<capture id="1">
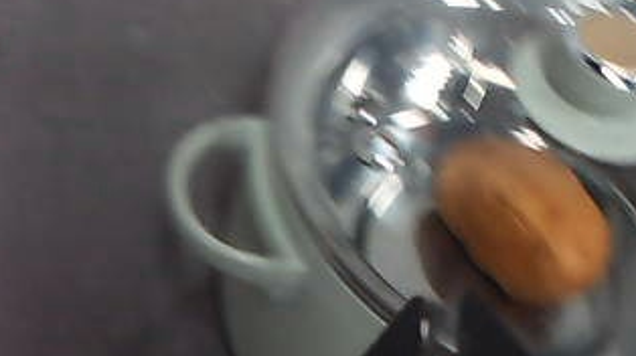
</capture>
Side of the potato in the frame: right.
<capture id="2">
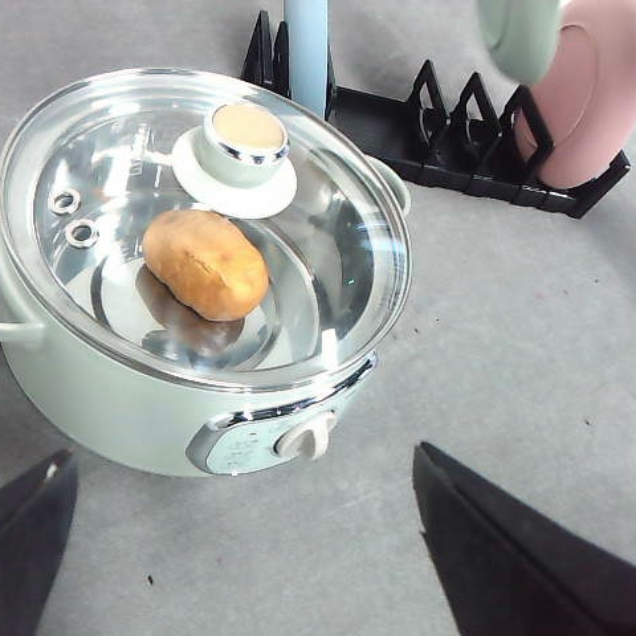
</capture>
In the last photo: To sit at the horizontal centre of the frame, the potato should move right.
